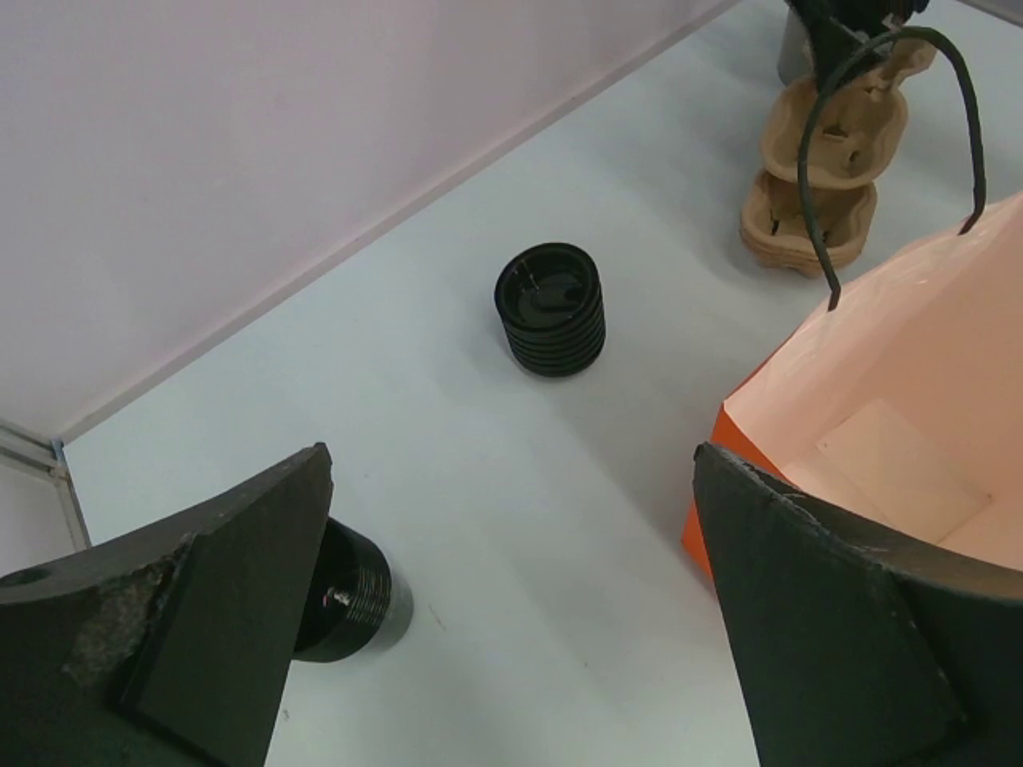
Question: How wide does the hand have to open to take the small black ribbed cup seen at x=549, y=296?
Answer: 8.6 cm

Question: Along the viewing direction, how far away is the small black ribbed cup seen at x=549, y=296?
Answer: 54.2 cm

